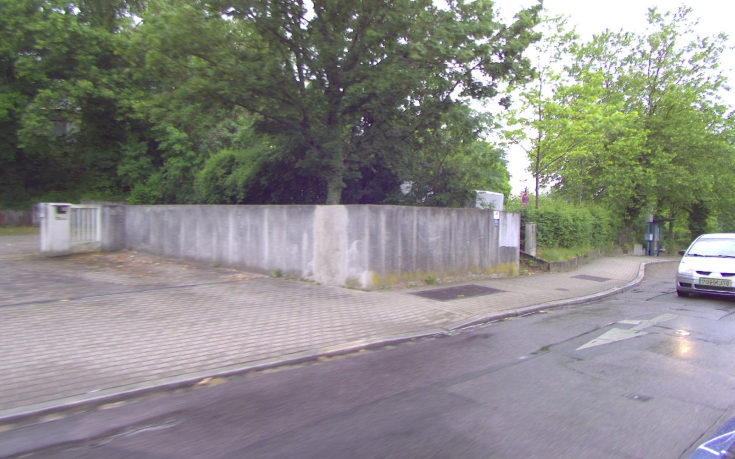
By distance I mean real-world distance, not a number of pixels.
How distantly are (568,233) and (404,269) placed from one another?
11.5m

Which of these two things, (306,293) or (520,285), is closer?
(306,293)

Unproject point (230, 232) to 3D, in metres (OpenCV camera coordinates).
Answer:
(-3.24, 0.06, 10.63)

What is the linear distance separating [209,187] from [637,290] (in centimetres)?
1654

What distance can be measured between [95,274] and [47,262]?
55.8 inches

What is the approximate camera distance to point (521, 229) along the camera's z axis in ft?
52.1

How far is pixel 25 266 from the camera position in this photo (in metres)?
8.73

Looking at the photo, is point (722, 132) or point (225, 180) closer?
point (225, 180)

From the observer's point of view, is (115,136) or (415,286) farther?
(115,136)

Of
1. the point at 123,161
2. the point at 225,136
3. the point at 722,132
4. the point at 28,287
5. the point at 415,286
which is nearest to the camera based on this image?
the point at 28,287

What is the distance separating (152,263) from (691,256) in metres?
13.0

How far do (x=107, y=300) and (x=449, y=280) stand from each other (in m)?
7.31

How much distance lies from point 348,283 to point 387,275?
867mm

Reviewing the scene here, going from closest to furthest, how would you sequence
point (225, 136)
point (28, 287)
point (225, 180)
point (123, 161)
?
point (28, 287) < point (225, 180) < point (225, 136) < point (123, 161)

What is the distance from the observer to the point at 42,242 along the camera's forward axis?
1000 cm

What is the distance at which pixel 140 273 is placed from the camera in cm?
926

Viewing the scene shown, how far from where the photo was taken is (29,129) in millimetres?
21379

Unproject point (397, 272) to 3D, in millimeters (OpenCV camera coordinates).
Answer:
(637, 895, 10039)

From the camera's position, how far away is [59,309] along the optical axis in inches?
252

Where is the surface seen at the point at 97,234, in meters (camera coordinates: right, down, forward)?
(-6.86, 0.12, 11.28)

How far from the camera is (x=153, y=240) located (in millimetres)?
11472

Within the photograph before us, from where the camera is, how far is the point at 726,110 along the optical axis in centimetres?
3036

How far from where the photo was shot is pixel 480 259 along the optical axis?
12.2 m
